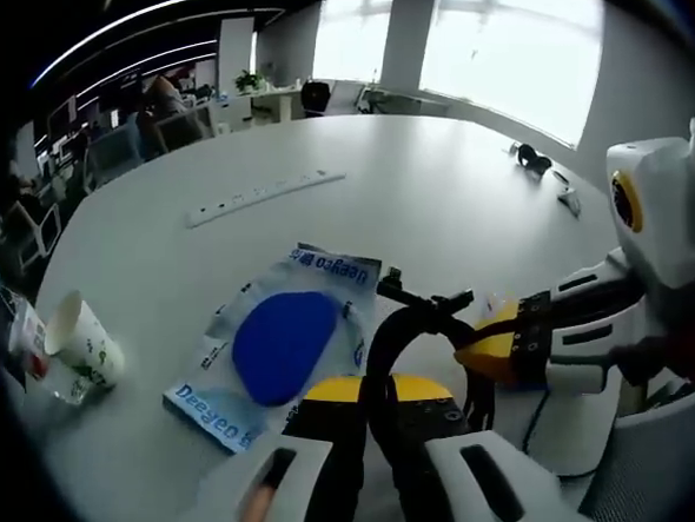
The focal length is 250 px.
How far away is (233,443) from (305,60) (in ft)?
16.217

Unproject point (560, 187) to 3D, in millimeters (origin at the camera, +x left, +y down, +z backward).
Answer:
(-777, -285, -644)

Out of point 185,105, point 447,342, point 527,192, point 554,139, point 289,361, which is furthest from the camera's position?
point 554,139

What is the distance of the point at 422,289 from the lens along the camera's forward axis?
256 mm

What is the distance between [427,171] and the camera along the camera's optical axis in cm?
51.3

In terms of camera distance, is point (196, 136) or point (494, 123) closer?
point (196, 136)

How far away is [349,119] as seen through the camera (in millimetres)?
909

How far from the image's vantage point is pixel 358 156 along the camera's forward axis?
1.811ft

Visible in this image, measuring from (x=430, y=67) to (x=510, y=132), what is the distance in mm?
1149

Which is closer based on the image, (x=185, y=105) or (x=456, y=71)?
(x=185, y=105)

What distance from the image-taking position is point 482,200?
0.433 meters

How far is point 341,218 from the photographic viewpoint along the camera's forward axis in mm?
345

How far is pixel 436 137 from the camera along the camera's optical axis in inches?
31.94

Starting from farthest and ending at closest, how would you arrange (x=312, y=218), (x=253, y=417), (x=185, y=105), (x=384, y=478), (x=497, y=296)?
(x=185, y=105) → (x=312, y=218) → (x=497, y=296) → (x=253, y=417) → (x=384, y=478)

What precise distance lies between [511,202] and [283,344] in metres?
0.531

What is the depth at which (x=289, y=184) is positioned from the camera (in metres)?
0.421

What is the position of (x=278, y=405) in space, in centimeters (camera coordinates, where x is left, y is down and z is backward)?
(5.3, 10.5, -15.7)

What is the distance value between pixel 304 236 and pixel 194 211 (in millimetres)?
213

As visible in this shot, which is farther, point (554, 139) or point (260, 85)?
point (260, 85)

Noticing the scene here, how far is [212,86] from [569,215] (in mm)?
5733

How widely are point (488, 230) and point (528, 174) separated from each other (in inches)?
21.93

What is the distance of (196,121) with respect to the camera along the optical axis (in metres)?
1.262

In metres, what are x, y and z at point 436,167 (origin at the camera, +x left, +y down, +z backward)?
(-0.209, -0.225, -0.541)
